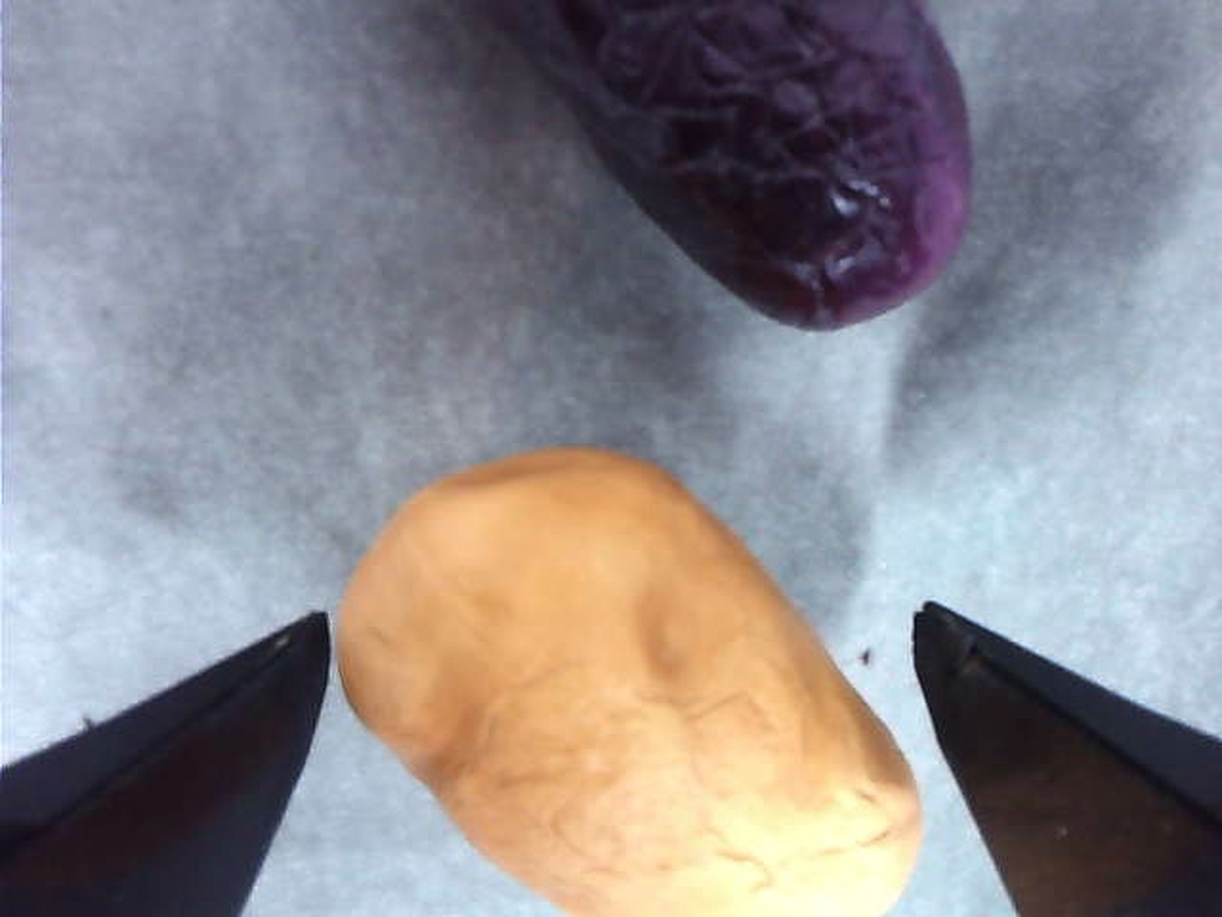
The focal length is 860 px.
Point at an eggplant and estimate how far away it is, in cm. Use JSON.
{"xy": [787, 134], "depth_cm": 10.2}
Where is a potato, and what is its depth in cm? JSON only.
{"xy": [569, 650], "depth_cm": 10.6}
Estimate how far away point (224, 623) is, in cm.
15.9
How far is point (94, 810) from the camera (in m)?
0.080
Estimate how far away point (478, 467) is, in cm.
11.9
